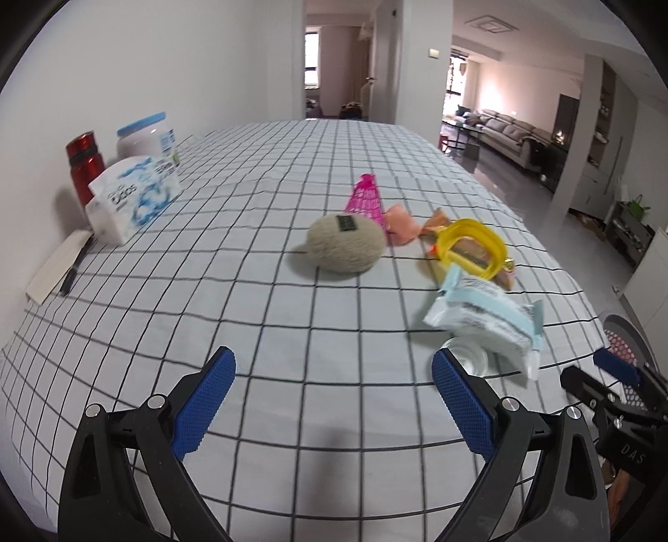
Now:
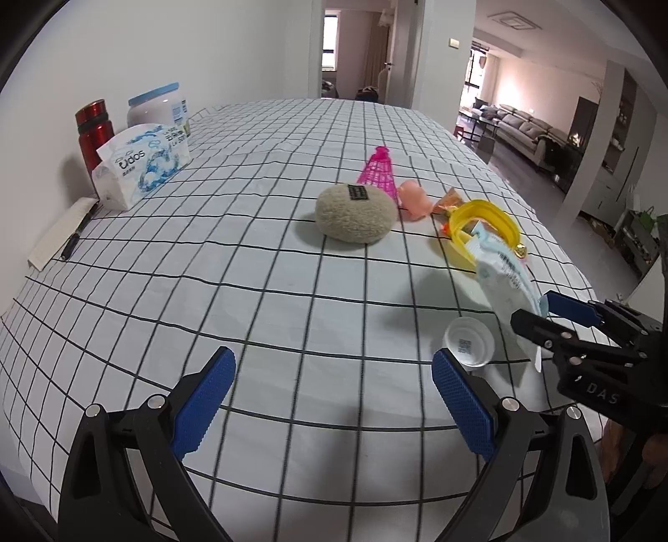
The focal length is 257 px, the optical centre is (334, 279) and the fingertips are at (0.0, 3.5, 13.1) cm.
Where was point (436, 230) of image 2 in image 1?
[424, 252]
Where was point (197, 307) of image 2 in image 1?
[200, 344]
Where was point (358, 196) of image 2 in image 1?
[347, 227]
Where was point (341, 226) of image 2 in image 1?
[332, 258]
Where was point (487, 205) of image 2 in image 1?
[473, 223]
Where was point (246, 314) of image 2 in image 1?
[248, 349]
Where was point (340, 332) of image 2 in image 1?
[338, 361]
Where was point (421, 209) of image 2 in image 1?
[409, 233]
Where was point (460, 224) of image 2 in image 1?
[448, 245]
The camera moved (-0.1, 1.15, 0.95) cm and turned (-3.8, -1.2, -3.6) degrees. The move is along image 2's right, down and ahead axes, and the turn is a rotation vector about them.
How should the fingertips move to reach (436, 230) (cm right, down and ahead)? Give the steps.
Match in image 1: (424, 252)
Lens distortion: too large to triangulate
Depth ≈ 26.3 cm
Right of the camera ≈ 11.2 cm
Down from the camera ≈ -5.3 cm
From the fingertips = (right, down, depth) − fingertips = (11.2, -5.3, 26.3) − (0.0, 3.5, 13.1) = (11.2, -8.8, 13.2) cm
Is that point where the fingertips would close? no
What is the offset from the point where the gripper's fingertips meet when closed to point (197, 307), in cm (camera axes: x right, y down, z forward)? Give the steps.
Match in image 1: (200, 344)
Lens distortion: too large to triangulate
Depth ≈ 17.8 cm
Right of the camera ≈ -10.7 cm
Down from the camera ≈ 2.2 cm
From the fingertips = (right, down, depth) − fingertips = (-10.7, 2.2, 17.8) − (0.0, 3.5, 13.1) = (-10.7, -1.3, 4.7) cm
Is that point where the fingertips would close? no
